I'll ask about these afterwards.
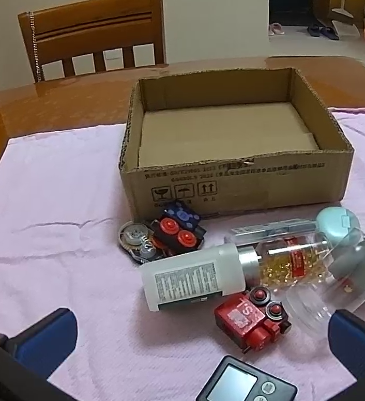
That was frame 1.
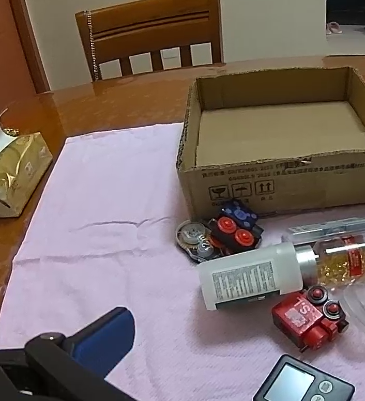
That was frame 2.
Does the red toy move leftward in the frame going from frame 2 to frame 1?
yes
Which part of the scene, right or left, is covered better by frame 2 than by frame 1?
left
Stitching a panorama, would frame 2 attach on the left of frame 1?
yes
